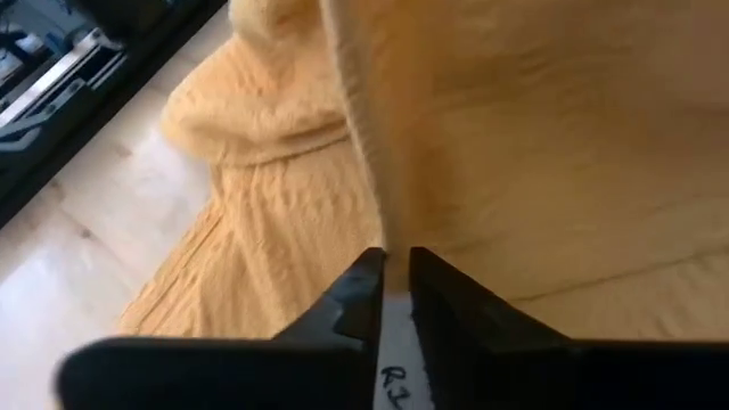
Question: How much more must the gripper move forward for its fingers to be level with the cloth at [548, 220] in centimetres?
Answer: 1.4 cm more.

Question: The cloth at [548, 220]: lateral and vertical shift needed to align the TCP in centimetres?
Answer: Translate 4.9 cm right and 0.9 cm up.

